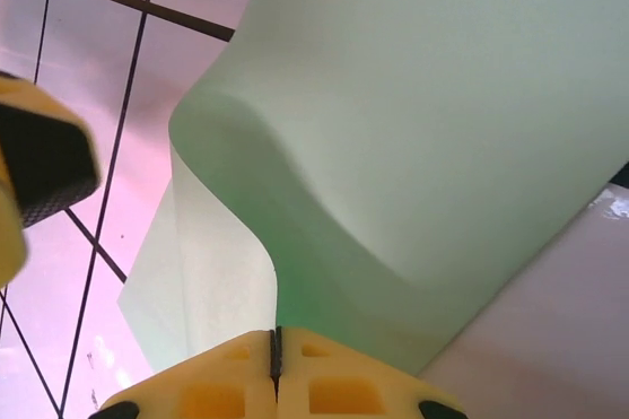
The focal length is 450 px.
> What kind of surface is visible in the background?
Shiny pale tiles with dark lines
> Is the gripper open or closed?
The gripper is closed, with its two finger tips pressed together.
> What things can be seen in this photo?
A curled pale green sheet, yellow gripper fingers, a yellow-and-black object at the left edge, and a shiny tiled surface.
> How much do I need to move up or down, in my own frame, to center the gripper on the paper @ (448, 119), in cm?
up by 4.6 cm
